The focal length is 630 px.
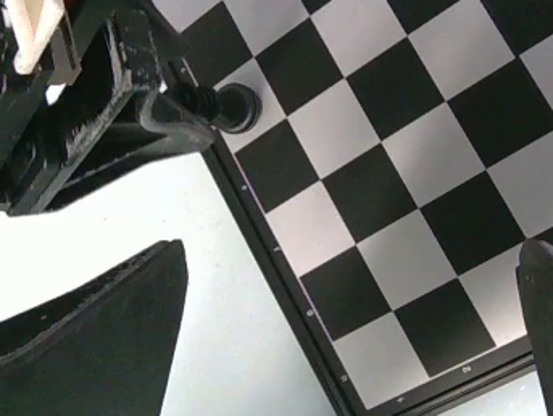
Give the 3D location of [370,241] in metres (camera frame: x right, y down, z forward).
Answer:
(0.044, 0.015, 0.295)

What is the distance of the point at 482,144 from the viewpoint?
268 millimetres

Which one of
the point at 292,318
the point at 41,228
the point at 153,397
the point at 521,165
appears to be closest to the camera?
the point at 153,397

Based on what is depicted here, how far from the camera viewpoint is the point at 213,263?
358mm

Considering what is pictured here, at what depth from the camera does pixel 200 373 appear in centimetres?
36.7

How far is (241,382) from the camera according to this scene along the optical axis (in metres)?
0.355

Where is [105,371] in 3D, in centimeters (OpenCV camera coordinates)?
(-2.7, 2.6, 10.7)

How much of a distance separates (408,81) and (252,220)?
0.344ft

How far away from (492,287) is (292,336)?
11.5cm

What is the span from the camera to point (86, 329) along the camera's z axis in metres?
0.100

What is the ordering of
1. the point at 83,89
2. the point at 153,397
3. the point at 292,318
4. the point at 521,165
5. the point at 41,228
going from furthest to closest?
the point at 41,228 > the point at 292,318 > the point at 521,165 > the point at 83,89 > the point at 153,397

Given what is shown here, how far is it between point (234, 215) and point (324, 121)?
6.8cm

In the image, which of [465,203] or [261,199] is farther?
[261,199]

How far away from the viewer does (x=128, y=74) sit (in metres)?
0.165

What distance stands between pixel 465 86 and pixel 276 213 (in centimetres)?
11.0

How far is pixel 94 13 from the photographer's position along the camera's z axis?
0.537ft

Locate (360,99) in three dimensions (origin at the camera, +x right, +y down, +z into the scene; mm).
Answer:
(40, -51, 292)

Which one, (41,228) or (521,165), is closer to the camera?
(521,165)

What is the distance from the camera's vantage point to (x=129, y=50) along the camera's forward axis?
0.166m

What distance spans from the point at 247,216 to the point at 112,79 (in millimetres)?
160

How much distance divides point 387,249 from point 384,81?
3.06 inches

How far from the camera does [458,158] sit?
274 mm

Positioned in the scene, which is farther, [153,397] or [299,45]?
[299,45]
